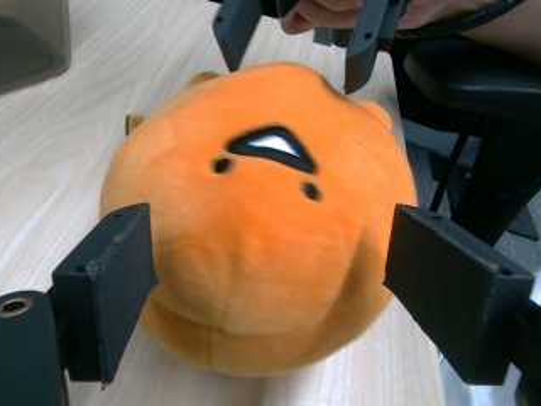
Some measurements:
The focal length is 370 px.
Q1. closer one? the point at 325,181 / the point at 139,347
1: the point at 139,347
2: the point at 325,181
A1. 2: the point at 325,181

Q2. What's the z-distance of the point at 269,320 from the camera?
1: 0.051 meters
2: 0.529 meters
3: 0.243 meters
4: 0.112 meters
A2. 4: 0.112 meters

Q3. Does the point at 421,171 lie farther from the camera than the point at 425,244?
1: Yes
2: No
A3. 1: Yes

